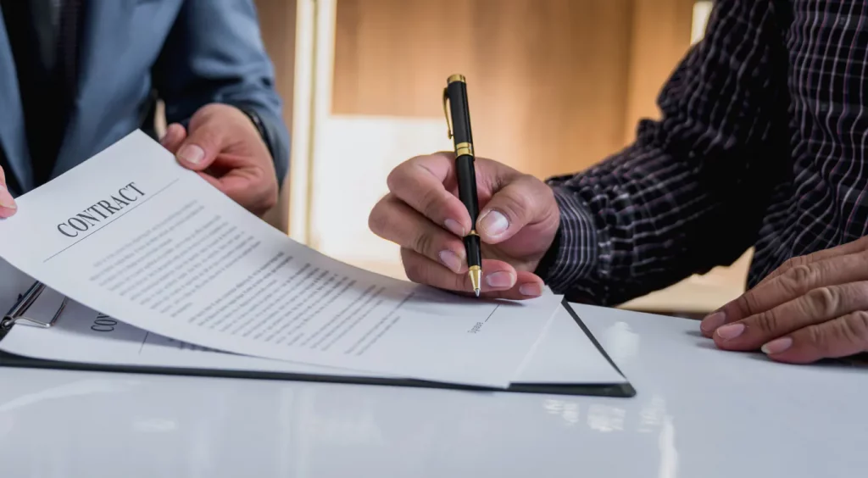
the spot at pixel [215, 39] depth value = 965 mm
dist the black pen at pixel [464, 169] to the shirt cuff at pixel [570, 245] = 123 mm
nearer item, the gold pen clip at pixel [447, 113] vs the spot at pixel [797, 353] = the spot at pixel [797, 353]
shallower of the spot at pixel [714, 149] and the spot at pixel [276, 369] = the spot at pixel [276, 369]
